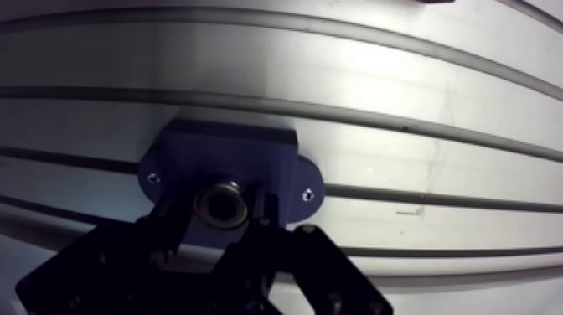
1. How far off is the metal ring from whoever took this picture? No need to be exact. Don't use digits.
eighteen centimetres
